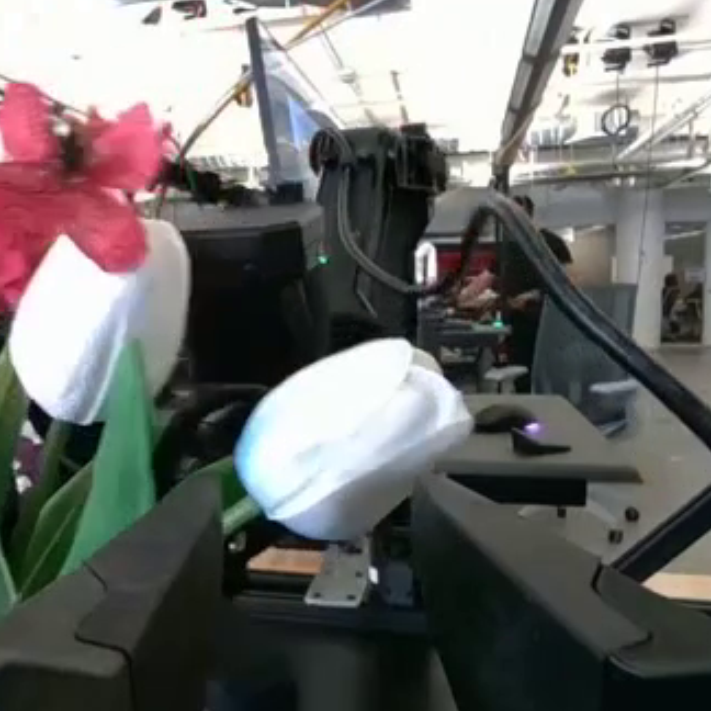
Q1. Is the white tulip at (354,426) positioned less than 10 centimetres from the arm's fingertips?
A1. Yes

